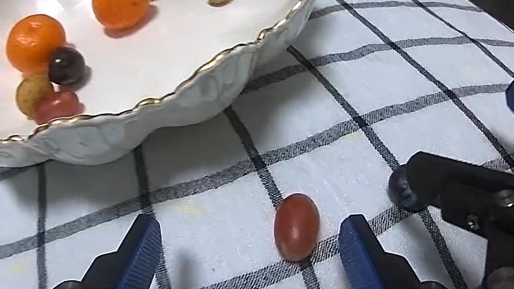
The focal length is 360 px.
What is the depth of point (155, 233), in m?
0.115
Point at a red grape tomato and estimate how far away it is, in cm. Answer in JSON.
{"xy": [296, 227], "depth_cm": 13.8}
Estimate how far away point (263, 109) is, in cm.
19.8
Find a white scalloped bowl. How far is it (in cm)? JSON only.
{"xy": [194, 87], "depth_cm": 12.6}
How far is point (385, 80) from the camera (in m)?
0.201
